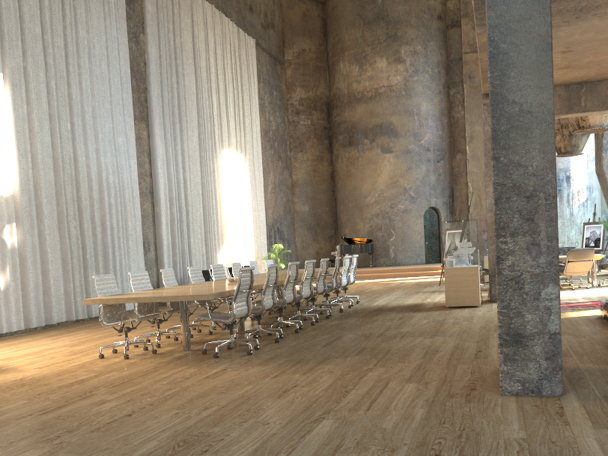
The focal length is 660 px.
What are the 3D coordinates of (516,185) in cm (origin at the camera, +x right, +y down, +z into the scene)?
(156, -31, 487)

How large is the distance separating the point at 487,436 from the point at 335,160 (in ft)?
81.8

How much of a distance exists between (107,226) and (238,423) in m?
10.3

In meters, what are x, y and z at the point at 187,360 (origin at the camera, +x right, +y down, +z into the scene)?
(-1.33, 1.52, 7.43)

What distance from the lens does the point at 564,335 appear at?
7631 millimetres

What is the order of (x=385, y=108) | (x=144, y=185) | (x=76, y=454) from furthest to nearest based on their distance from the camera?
(x=385, y=108) → (x=144, y=185) → (x=76, y=454)

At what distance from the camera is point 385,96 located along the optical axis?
86.9 ft

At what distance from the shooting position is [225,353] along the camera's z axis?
7840mm

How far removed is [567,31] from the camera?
8.94m

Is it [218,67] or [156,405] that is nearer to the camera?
[156,405]

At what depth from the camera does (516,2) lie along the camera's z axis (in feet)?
16.1

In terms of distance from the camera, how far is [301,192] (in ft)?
91.3

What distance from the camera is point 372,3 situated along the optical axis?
87.6 ft

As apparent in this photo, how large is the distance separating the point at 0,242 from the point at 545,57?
9388mm

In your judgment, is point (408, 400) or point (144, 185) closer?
point (408, 400)

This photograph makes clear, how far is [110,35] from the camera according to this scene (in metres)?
15.0

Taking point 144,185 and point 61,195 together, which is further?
point 144,185

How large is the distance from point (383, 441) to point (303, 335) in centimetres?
526

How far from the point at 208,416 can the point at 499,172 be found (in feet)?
9.19

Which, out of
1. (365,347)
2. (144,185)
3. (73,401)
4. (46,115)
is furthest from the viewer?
(144,185)

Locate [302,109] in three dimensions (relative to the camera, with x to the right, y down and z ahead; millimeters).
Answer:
(-75, -4872, 28033)

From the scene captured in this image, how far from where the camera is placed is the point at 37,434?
4510 mm

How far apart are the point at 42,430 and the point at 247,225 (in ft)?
57.2
